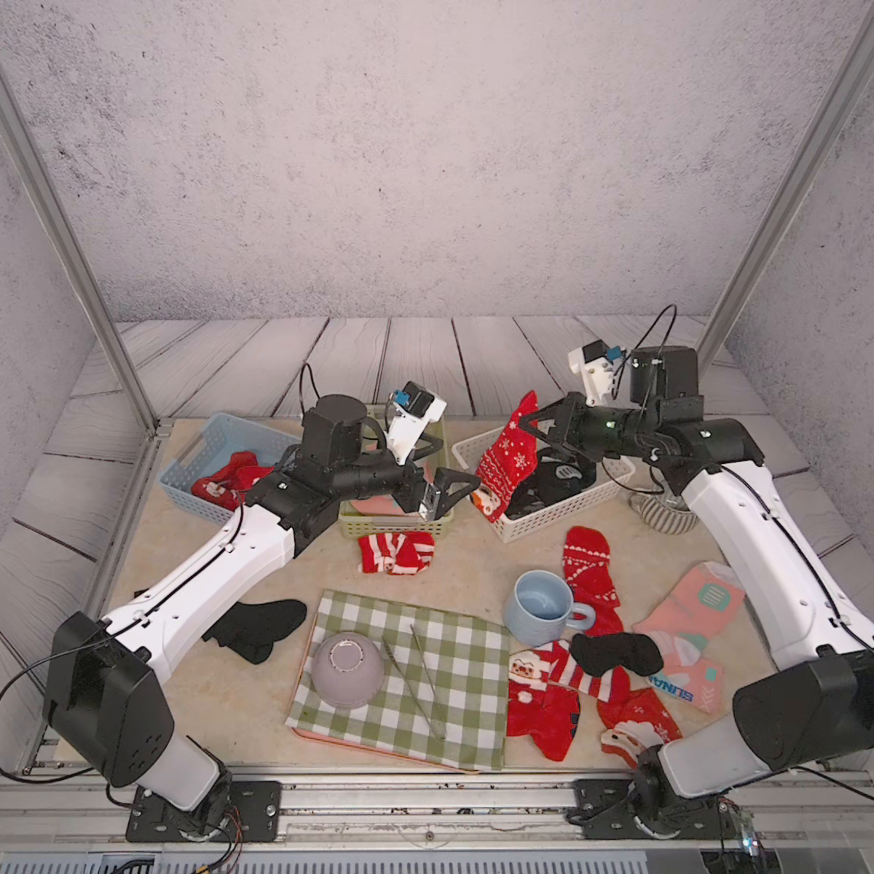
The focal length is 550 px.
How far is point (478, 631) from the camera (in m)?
0.899
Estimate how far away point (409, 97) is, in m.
0.803
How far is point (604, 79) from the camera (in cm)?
78.5
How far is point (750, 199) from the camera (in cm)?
91.1
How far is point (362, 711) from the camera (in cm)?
82.8
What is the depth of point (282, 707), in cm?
83.8
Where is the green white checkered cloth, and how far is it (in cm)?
(443, 692), 85.0 cm
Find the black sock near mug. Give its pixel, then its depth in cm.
(641, 652), 85.8 cm
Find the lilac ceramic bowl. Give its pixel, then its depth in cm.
(348, 666), 81.0 cm
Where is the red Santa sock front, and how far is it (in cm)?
(631, 717), 80.6 cm
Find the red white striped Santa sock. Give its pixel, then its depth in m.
(597, 654), 0.876 m
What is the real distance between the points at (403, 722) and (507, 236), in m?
0.817
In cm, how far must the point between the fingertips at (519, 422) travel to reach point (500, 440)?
4.6
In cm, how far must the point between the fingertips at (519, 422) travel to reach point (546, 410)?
4.8
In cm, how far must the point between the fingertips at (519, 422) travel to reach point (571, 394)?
10.7
